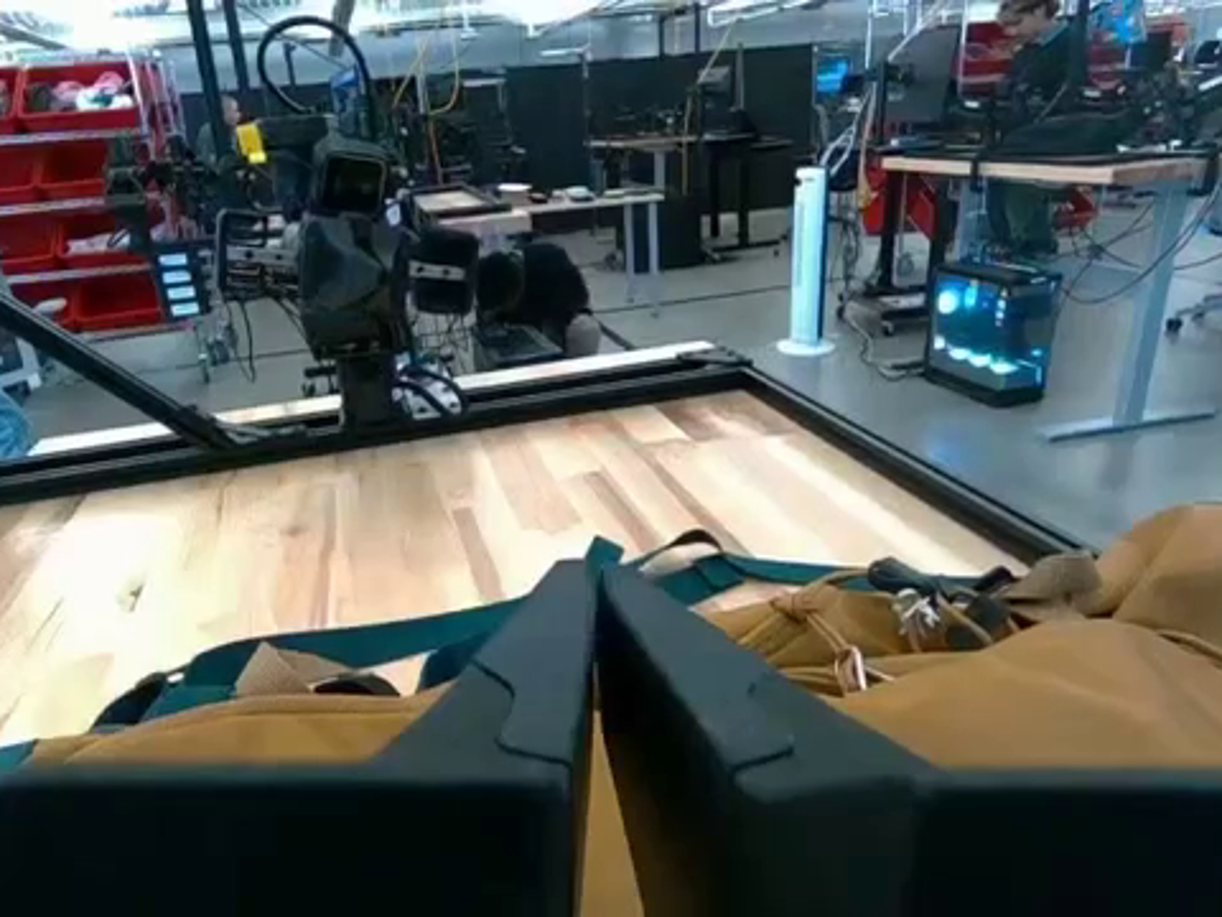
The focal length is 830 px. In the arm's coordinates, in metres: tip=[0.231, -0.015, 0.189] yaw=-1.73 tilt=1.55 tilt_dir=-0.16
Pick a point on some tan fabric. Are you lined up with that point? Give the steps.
Tan fabric: pixel (1134, 635)
Going straight down, the gripper lands: below the image
Error right in the image ≈ 0.166 m
Error up in the image ≈ 0.116 m
Image right, in the arm's axes = (cos(yaw), sin(yaw)) = (cos(-1.73), sin(-1.73)) = (-0.159, -0.987)
Image up, in the arm's axes = (-sin(yaw), cos(yaw)) = (0.987, -0.159)
Move = error right * image right + error up * image up = 0.166 * (-0.159, -0.987) + 0.116 * (0.987, -0.159) = (0.088, -0.182) m
New position = tip + move = (0.231, -0.015) + (0.088, -0.182) = (0.319, -0.197) m
Length of the move = sqrt(0.088^2 + (-0.182)^2) = 0.202 m
Lined up (within 0.02 m)? 0.202 >= 0.02, so no
